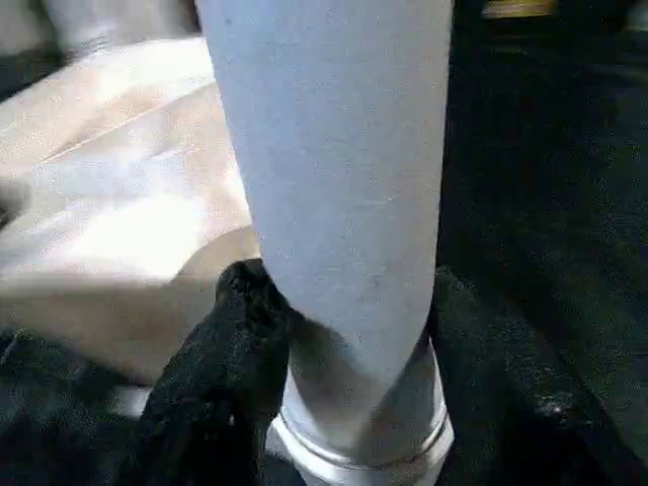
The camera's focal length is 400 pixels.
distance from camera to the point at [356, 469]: 85 mm.
